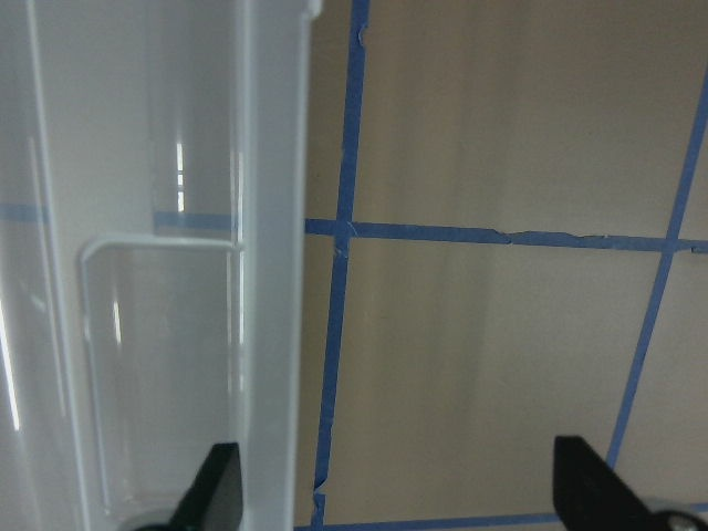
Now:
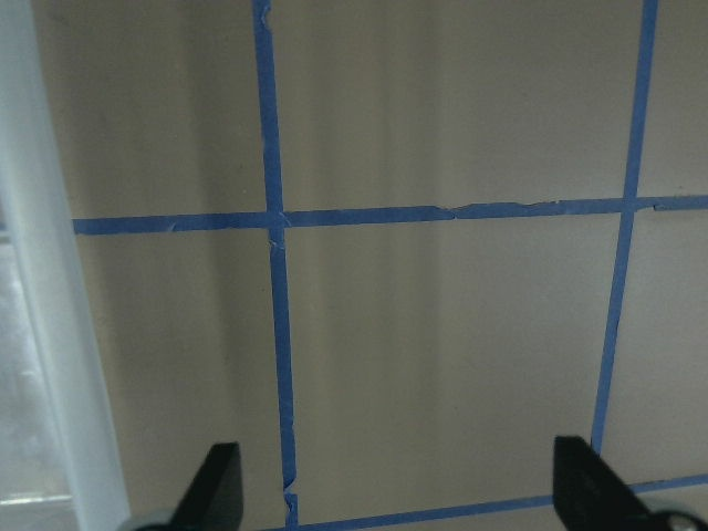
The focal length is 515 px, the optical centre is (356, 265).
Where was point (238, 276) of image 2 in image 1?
[300, 279]
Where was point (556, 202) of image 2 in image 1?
[605, 237]
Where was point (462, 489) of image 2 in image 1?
[482, 501]
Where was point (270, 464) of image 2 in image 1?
[304, 463]
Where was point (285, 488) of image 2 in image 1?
[316, 488]
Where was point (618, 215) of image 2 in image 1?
[659, 254]
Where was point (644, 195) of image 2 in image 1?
[684, 237]
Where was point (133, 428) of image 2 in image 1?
[177, 419]
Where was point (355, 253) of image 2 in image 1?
[414, 268]
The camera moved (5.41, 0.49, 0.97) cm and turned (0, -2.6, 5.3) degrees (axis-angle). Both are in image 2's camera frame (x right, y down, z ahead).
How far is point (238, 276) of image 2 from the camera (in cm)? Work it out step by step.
Same point in image 1: (300, 279)
Lens distortion: small
Without the rotation = (300, 279) rotated by (0, 2.6, -5.3) degrees = (325, 283)
Shift in x = 325 - 238 = 87 px
Pixels from centre = 325 - 356 = -31 px
Depth = (focal length * move right - pixels from centre * move ahead) / shift = (515 * 5.41 - (-31) * 0.97) / 87 = (2786.15 - (-30.07)) / 87 = 2816.22 / 87 = 32.4 cm
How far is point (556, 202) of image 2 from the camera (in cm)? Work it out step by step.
Same point in image 1: (605, 237)
Lens distortion: small
Without the rotation = (605, 237) rotated by (0, 2.6, -5.3) degrees = (631, 212)
Shift in x = 631 - 556 = 75 px
Pixels from centre = 631 - 356 = 275 px
Depth = (focal length * move right - pixels from centre * move ahead) / shift = (515 * 5.41 - 275 * 0.97) / 75 = (2786.15 - 266.75) / 75 = 2519.4 / 75 = 33.6 cm
